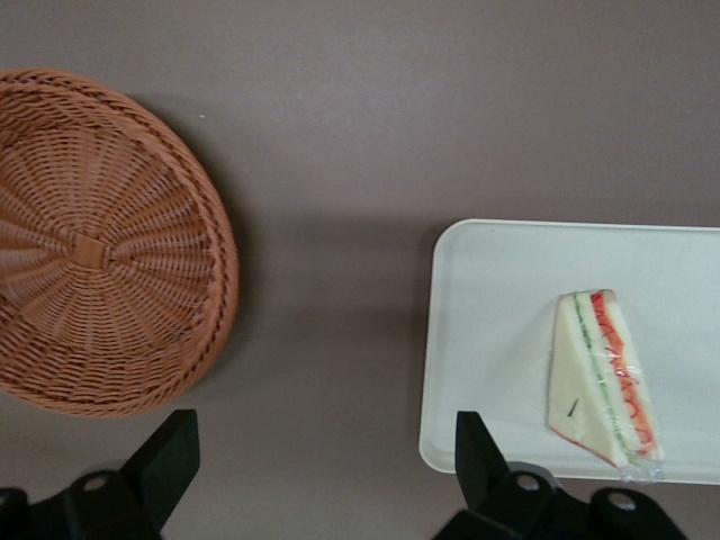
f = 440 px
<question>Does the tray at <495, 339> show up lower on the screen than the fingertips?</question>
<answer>No</answer>
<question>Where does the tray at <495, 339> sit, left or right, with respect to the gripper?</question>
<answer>Right</answer>
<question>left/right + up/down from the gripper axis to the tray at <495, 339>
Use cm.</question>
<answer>14.1 centimeters to the right, then 5.0 centimeters down</answer>
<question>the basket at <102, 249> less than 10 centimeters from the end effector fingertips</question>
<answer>No</answer>
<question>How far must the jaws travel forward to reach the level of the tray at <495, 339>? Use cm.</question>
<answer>Approximately 24.9 centimeters</answer>
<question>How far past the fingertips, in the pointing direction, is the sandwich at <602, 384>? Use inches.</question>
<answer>Approximately 7.3 inches</answer>
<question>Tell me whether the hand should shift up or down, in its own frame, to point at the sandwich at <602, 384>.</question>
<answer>Down</answer>
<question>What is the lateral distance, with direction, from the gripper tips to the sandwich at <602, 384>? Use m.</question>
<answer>0.211 meters to the right</answer>
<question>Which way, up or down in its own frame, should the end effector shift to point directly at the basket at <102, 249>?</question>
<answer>Up</answer>
